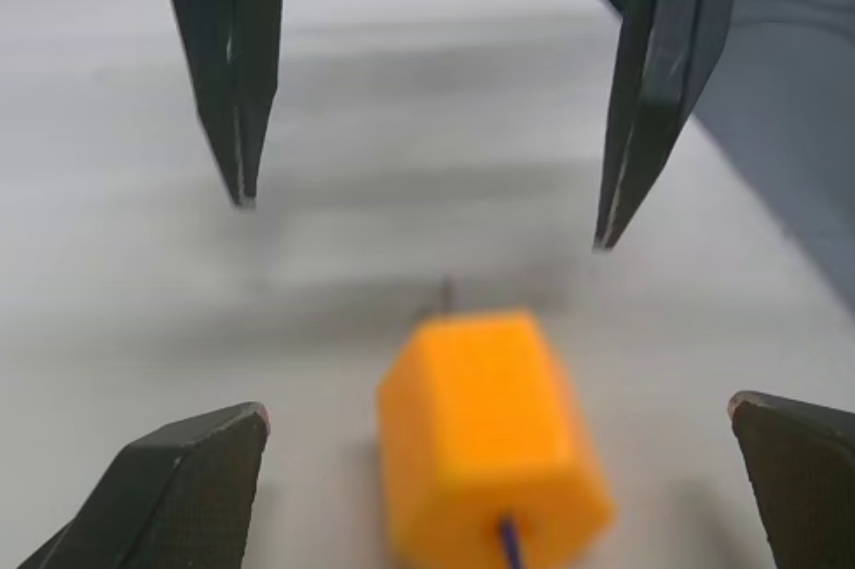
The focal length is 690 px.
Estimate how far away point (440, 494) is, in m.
0.09
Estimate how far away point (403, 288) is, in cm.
15.8
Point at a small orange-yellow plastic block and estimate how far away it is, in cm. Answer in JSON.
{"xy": [485, 445], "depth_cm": 9.3}
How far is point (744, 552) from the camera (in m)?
0.10
